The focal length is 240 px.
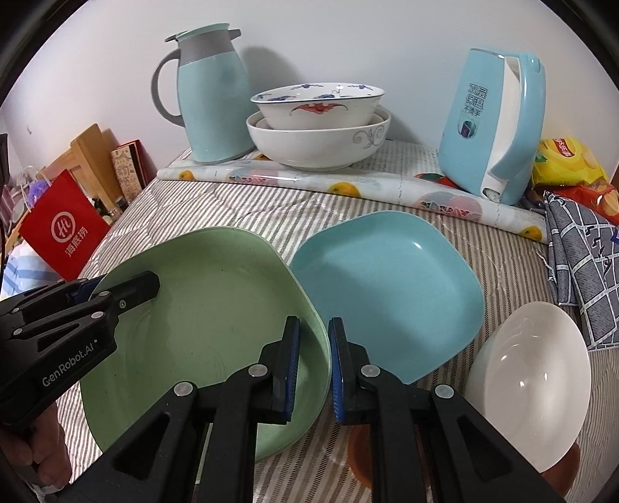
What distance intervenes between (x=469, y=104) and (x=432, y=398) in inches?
12.05

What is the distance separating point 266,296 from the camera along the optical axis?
13.3 centimetres

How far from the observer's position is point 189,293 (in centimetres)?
14.6

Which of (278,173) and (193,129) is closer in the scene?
(278,173)

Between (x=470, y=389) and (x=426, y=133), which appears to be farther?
(x=426, y=133)

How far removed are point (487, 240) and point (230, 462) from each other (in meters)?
0.293

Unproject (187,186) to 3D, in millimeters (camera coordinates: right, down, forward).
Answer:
(-193, -104, 338)

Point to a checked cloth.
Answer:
(588, 262)

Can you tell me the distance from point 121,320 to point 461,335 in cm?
24.8

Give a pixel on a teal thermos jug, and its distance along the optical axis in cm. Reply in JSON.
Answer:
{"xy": [211, 98], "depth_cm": 28.5}

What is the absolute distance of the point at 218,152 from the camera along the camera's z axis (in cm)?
35.0

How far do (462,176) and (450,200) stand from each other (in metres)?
0.066

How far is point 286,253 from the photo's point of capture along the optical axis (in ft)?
0.770

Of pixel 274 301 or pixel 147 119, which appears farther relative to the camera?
pixel 147 119

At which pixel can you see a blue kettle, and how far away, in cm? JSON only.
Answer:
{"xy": [494, 129], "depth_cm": 18.6}

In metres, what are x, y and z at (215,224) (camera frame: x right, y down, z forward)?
(-0.113, -0.033, 0.273)

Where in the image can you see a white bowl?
(533, 384)

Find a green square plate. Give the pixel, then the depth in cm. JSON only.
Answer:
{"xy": [207, 333], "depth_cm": 13.4}

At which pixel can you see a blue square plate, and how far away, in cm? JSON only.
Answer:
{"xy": [388, 294], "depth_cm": 19.1}

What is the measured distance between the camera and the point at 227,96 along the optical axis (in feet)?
0.965

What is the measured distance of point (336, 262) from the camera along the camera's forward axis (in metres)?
0.210

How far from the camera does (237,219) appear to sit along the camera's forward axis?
10.86 inches

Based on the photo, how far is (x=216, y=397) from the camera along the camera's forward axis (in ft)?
0.207
